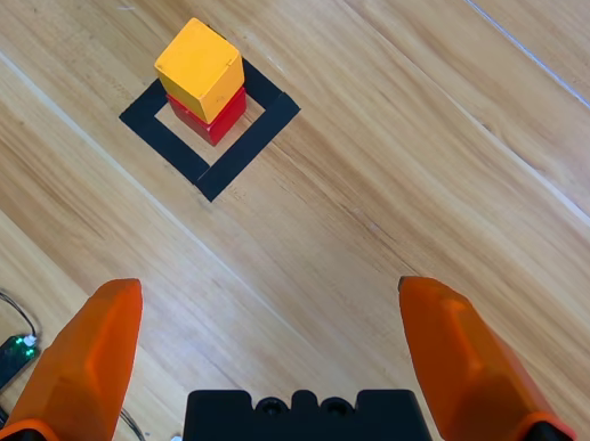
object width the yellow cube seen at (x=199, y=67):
0.05 metres
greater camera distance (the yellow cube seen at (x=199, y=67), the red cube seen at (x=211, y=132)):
The red cube
